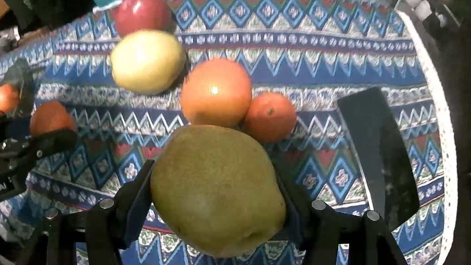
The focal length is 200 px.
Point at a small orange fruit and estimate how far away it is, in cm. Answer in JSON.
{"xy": [270, 118], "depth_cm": 15.9}
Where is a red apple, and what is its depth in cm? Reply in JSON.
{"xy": [143, 10], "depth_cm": 19.7}
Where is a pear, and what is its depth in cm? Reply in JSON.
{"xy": [214, 187], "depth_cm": 7.8}
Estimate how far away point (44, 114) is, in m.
0.12
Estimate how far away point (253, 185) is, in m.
0.08
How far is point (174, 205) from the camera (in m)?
0.08
